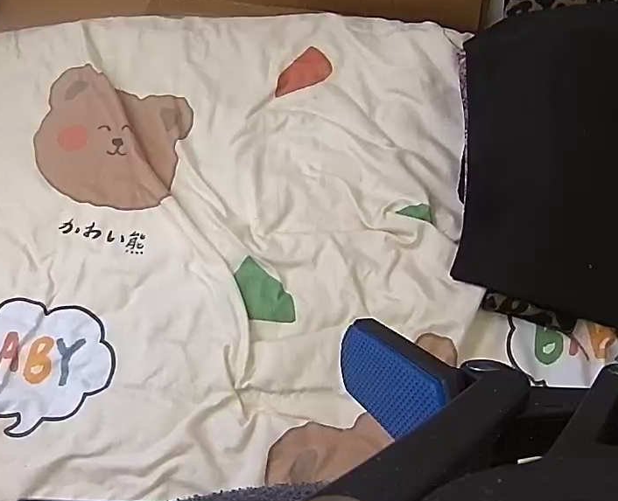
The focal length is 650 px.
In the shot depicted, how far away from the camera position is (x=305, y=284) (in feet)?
2.07

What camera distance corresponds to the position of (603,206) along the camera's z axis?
1.871 feet

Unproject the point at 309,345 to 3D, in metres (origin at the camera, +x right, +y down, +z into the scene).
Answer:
(0.002, 0.088, 0.600)

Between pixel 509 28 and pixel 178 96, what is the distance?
1.284 ft

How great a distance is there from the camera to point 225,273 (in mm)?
636

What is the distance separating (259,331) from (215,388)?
67 millimetres

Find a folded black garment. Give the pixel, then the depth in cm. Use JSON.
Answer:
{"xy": [586, 163], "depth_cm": 57.6}

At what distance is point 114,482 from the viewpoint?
1.760ft

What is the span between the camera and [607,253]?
566mm

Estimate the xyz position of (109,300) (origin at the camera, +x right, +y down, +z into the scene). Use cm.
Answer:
(-19.6, 5.2, 62.5)

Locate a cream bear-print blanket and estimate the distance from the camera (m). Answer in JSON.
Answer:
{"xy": [158, 207], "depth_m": 0.674}

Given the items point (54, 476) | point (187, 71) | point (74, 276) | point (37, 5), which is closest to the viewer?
point (54, 476)

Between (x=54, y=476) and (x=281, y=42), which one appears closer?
(x=54, y=476)

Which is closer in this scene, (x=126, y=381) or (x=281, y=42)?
(x=126, y=381)

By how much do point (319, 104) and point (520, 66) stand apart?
239 mm

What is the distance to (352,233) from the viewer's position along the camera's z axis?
65.3 cm

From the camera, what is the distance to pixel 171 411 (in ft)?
1.87

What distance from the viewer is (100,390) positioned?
579mm

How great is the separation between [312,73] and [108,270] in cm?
33.0
